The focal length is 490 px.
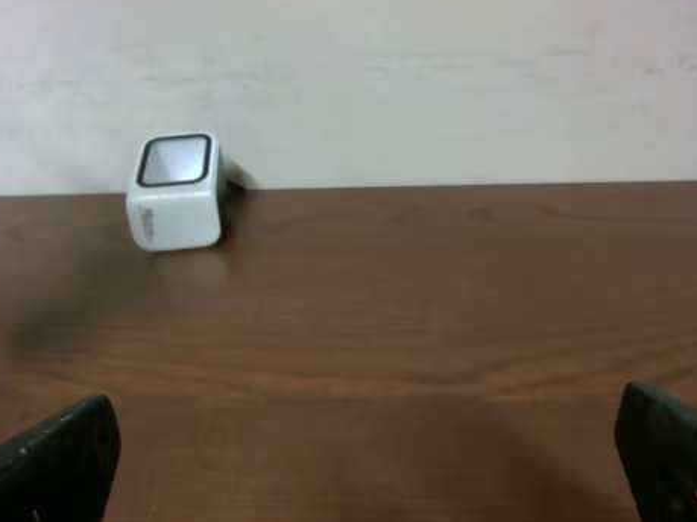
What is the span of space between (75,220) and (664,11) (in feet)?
2.27

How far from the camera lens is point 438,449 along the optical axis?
0.936ft

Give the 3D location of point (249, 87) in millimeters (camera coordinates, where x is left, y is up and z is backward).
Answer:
(113, 200, -566)

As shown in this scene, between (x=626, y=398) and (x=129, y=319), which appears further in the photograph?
(x=129, y=319)

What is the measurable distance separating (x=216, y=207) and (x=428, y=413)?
0.924ft

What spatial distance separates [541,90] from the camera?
54.2 cm

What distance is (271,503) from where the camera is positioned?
0.870 feet

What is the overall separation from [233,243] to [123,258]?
0.357 feet

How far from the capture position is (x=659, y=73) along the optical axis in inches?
20.63

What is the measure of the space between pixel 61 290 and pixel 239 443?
267mm

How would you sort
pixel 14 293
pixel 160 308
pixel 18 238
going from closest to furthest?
pixel 160 308 < pixel 14 293 < pixel 18 238

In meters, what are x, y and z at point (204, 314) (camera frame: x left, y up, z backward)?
(0.119, -0.044, -0.411)

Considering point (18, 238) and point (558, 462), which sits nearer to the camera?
point (558, 462)

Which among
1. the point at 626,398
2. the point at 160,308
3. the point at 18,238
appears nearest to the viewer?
the point at 626,398

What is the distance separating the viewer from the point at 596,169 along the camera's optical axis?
583 mm

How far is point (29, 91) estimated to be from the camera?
1.956ft

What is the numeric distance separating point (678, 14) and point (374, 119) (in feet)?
1.10

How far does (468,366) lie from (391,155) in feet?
1.06

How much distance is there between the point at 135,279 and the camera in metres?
0.46

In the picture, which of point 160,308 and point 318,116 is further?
point 318,116

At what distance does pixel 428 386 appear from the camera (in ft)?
1.08

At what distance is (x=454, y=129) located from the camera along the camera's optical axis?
57.1 cm

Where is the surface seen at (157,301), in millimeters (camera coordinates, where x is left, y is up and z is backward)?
(166, -35, -433)
